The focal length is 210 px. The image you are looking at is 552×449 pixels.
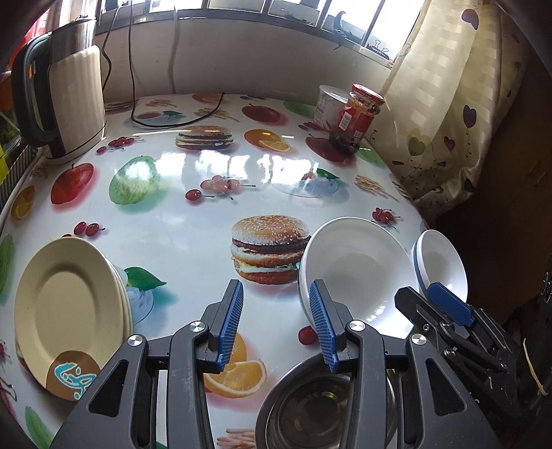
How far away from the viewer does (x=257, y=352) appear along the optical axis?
0.162m

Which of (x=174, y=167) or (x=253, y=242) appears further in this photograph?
(x=174, y=167)

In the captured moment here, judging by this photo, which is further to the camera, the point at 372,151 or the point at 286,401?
the point at 372,151

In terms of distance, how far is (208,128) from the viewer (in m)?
0.327

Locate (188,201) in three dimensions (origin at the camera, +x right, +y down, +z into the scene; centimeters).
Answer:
(-10.0, -3.6, 23.2)

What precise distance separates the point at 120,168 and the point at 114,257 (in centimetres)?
14.3

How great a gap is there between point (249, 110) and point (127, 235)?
1.175 feet

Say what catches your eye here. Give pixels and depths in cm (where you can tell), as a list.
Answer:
- glossy fruit-and-burger-print counter [193,221]: 21.9 cm
- cream electric kettle [69,100]
- round stainless-steel bowl [311,414]

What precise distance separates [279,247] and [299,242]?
2.5 centimetres

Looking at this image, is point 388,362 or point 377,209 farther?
point 377,209

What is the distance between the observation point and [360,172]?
36.1 cm

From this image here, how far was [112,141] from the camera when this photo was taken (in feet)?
0.845

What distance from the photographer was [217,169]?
27.2 centimetres

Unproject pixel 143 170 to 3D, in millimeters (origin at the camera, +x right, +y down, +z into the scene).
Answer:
(-177, -83, 239)

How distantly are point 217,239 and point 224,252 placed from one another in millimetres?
16

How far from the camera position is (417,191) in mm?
504

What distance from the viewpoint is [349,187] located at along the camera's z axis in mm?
324

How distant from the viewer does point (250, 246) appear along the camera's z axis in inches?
8.65
